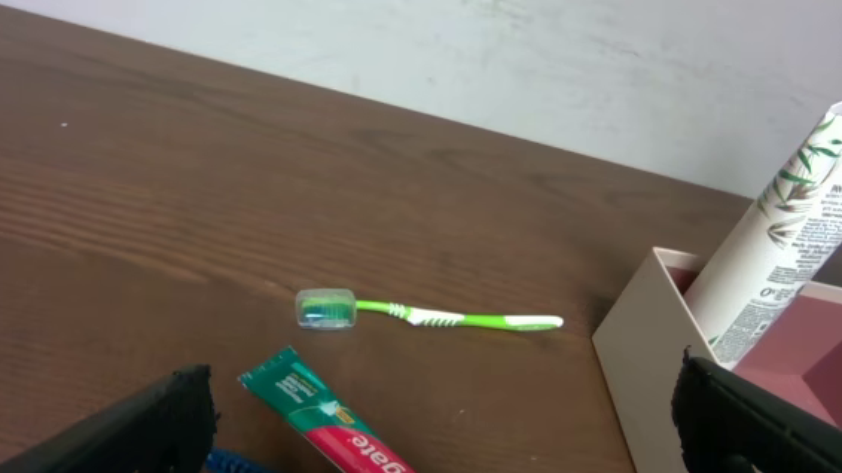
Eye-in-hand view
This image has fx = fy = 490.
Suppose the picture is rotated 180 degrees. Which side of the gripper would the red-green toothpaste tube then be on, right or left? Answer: Right.
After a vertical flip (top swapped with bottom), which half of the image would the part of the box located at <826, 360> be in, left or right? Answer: Right.
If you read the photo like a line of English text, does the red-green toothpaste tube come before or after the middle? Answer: Before.
